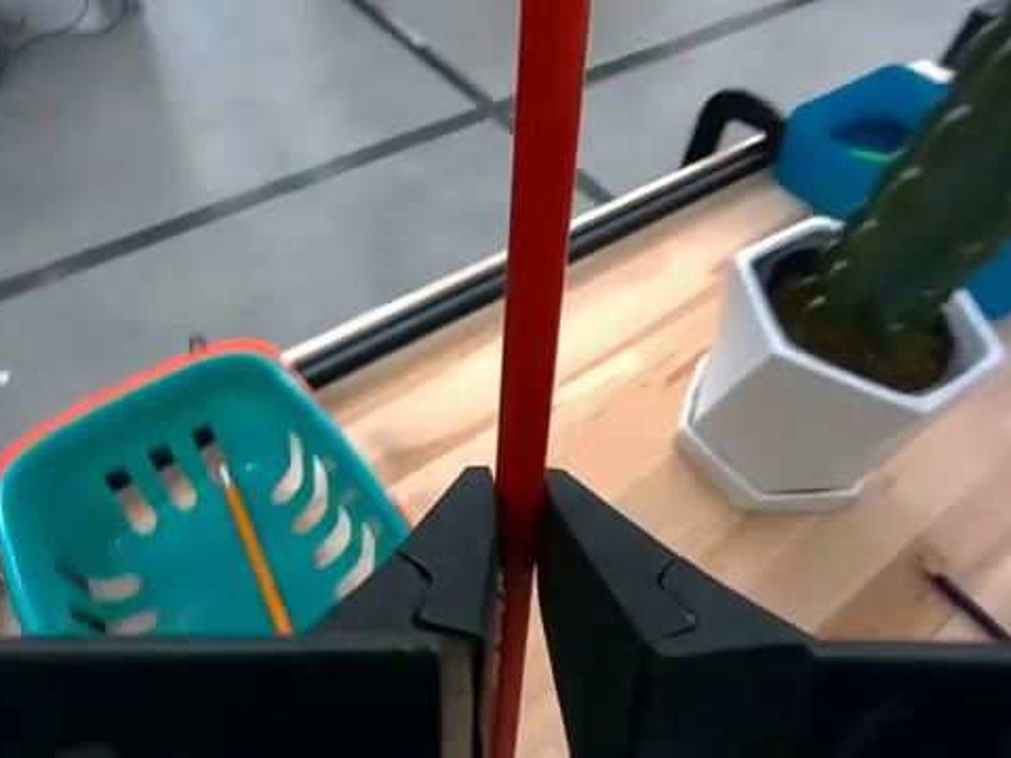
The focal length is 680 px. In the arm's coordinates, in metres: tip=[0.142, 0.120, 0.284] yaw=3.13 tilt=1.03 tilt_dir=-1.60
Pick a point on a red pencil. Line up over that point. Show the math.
Red pencil: at (538, 253)
Going straight down, the gripper lands at: (527, 504)
Offset right in the picture ≈ -0.003 m
Offset up in the picture ≈ 0.010 m
Picture right, in the arm's axes = (cos(yaw), sin(yaw)) = (cos(3.13), sin(3.13)) = (-1.000, 0.012)
Picture up, in the arm's axes = (-sin(yaw), cos(yaw)) = (-0.012, -1.000)
Move = offset right × picture right + offset up × picture up = -0.003 × (-1.000, 0.012) + 0.010 × (-0.012, -1.000) = (0.003, -0.010) m
New position = tip + move = (0.142, 0.120) + (0.003, -0.010) = (0.145, 0.110) m
Length of the move = √(0.003² + (-0.010)²) = 0.010 m
Lined up before the move (within 0.02 m)? 0.010 < 0.02, so yes
